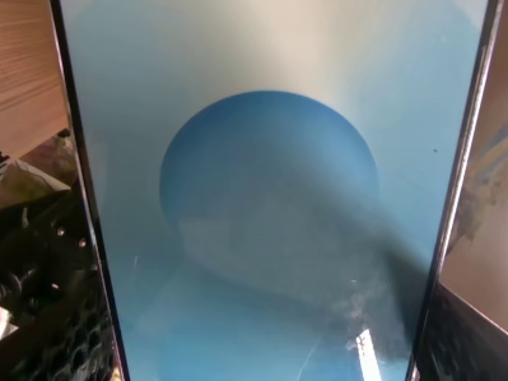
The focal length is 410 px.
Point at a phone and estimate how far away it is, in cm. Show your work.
Pixel: (273, 43)
Endpoints: (78, 151), (466, 151)
Apparent size = 466 - 78 = 388 px
Real size: about 6.8 cm
Depth = focal length * real size / apparent size = 410 * 6.8 / 388 = 7.2 cm
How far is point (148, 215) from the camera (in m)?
0.077
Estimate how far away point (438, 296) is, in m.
0.081
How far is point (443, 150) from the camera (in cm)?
7.1
